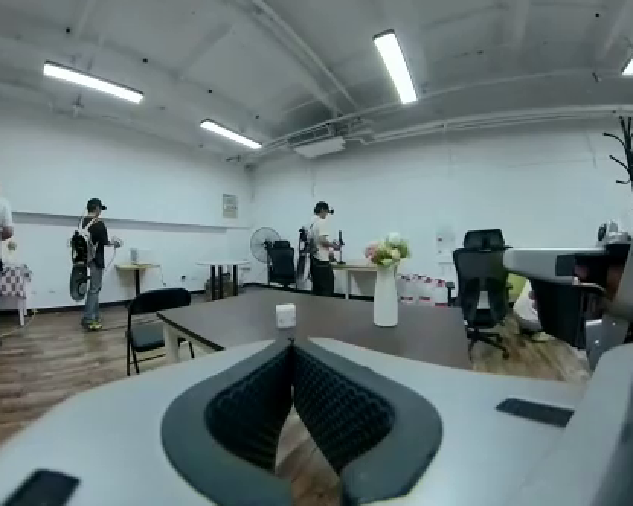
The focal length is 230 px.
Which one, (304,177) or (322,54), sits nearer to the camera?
(322,54)

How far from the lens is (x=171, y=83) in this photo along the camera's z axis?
2.20 meters

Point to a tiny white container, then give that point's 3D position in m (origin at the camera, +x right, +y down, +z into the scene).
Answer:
(285,314), at (-0.108, 0.226, 0.828)

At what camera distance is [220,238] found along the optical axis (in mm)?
4459

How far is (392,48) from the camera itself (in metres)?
1.52

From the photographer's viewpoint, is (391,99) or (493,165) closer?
(493,165)

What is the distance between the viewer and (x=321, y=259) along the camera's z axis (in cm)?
299.1

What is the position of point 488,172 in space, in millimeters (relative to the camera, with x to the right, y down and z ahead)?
(2517, -1077, 2867)

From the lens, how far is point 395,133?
305.9cm

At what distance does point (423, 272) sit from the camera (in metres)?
3.39

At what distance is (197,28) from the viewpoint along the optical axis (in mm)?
1546

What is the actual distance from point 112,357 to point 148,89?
10.855 ft

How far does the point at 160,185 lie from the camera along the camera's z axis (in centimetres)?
325.5

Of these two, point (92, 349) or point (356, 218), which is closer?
point (92, 349)

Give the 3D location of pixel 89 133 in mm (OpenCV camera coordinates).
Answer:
(-3250, -1668, 2109)

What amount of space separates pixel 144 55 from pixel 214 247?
3478mm

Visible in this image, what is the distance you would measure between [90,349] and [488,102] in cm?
570.8

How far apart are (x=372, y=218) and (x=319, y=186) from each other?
1.22m
